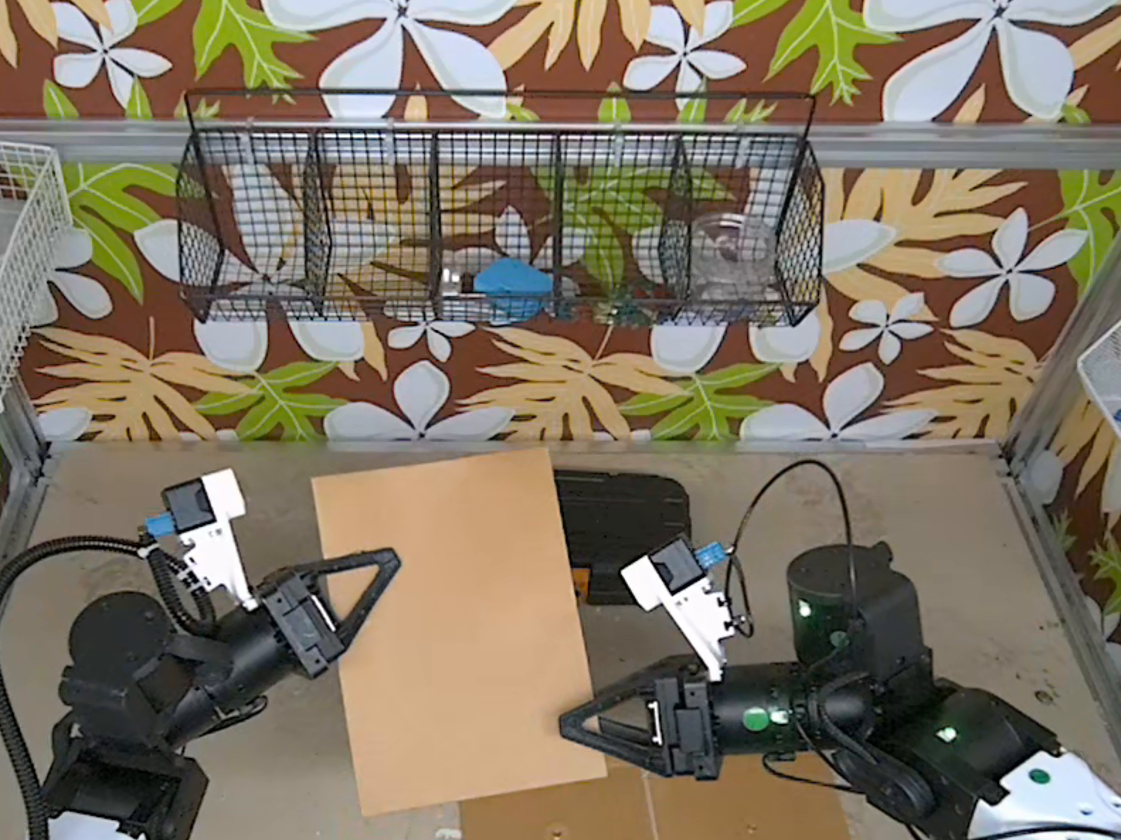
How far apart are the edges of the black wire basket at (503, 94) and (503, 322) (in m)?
0.210
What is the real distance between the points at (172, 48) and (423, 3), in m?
0.222
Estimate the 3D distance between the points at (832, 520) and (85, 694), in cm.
87.7
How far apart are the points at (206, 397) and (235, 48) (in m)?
0.427
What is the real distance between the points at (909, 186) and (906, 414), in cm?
32.2
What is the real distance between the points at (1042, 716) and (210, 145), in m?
0.954
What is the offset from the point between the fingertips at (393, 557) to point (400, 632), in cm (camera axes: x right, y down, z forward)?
0.5, 5.2, 0.2
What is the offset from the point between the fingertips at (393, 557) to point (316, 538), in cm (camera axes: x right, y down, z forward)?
-5.1, -1.3, -1.3
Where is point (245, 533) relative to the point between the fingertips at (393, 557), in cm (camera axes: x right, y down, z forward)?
-9.3, -1.6, -4.4
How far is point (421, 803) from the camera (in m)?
0.705
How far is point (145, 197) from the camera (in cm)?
101.2
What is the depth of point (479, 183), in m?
0.971
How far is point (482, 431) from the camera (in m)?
1.270
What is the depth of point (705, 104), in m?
0.940
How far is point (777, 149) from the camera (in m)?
0.937
